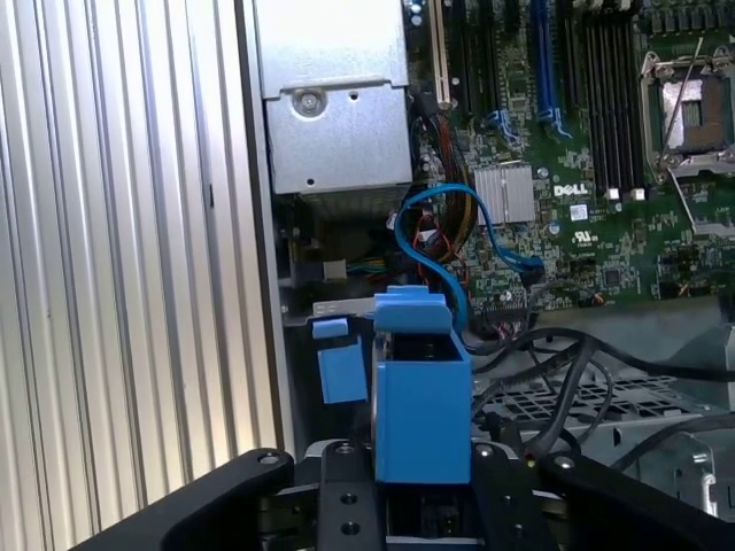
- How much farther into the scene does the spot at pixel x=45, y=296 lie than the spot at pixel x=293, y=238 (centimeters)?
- 12.8 cm.
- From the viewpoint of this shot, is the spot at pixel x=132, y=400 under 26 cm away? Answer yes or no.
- No.
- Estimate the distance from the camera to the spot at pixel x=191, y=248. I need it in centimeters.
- 36.5 cm.
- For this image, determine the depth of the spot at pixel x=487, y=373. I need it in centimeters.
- 36.0 cm.
